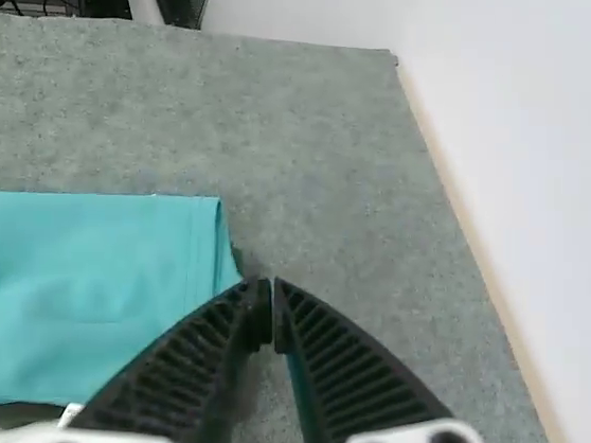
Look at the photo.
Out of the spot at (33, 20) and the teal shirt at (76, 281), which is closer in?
the teal shirt at (76, 281)
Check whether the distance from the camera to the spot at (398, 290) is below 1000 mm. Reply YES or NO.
YES
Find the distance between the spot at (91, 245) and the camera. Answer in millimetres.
approximately 313 mm
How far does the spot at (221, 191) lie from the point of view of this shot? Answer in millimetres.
approximately 403 mm
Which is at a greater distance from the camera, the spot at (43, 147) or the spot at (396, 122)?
the spot at (396, 122)
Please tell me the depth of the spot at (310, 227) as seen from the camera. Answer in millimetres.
approximately 417 mm
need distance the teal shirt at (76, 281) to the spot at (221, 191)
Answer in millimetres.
approximately 142 mm
